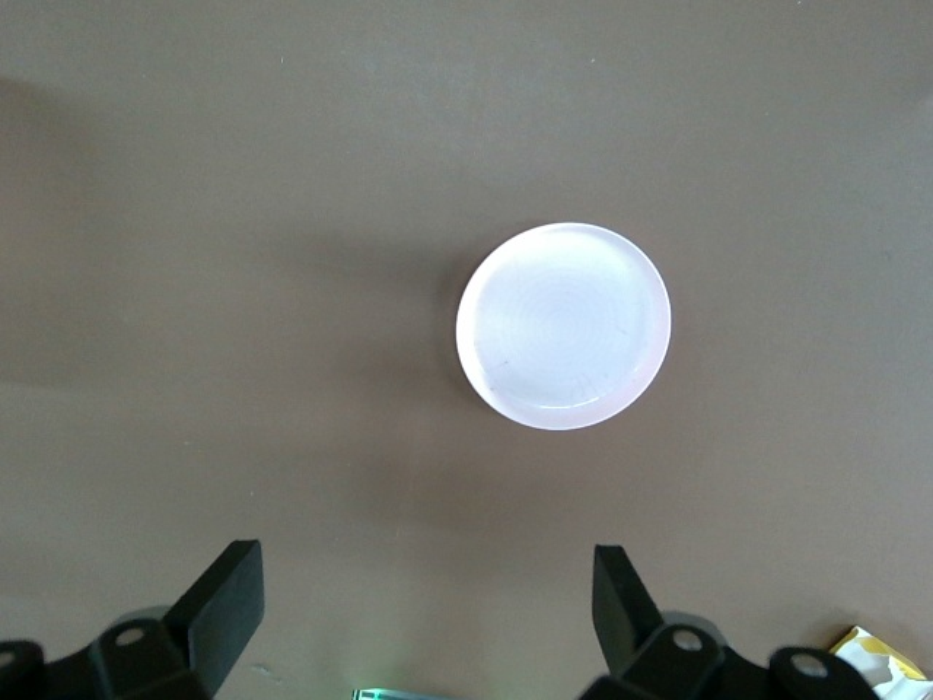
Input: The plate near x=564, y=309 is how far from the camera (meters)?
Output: 0.491 m from the camera.
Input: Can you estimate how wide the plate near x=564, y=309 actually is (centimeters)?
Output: I'd estimate 18.4 cm.
